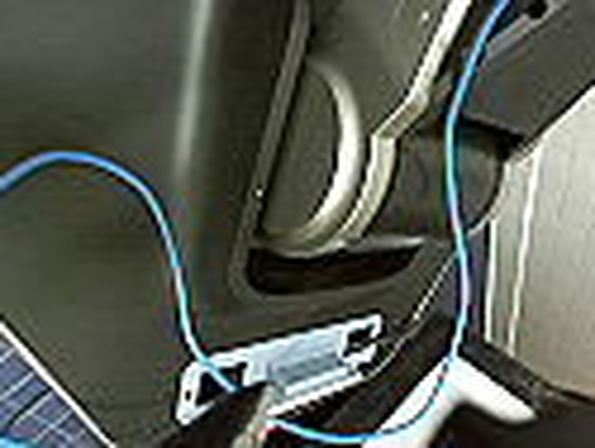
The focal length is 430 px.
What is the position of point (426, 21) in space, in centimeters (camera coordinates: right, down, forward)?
(5.8, -9.1, 19.2)

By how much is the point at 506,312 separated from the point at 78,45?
179.6cm

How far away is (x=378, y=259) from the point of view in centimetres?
39.9

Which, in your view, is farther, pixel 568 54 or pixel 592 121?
pixel 592 121

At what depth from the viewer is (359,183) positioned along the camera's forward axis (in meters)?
0.21

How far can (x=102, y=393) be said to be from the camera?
26.1 cm

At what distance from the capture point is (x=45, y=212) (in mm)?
208

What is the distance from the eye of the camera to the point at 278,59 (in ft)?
0.73

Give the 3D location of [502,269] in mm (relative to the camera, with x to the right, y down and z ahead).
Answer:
(744, 165, 1509)

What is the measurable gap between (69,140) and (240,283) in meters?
0.12

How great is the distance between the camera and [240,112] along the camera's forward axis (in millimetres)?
235

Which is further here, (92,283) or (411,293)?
(411,293)

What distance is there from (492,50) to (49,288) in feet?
0.79

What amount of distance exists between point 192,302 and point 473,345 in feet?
2.74

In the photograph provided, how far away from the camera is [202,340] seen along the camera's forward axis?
0.29 metres

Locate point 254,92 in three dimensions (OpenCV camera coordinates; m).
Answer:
(-0.023, -0.070, 0.230)

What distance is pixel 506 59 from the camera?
0.19 meters

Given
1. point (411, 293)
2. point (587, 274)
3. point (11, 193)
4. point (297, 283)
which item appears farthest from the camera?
point (587, 274)

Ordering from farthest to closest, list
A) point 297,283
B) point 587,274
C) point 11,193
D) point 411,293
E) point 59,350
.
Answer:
point 587,274 → point 411,293 → point 297,283 → point 59,350 → point 11,193

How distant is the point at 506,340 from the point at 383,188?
189.6 cm

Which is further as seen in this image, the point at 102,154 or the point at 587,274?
the point at 587,274

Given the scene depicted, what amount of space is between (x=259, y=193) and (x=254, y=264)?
0.293 feet

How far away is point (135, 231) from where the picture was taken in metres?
0.24
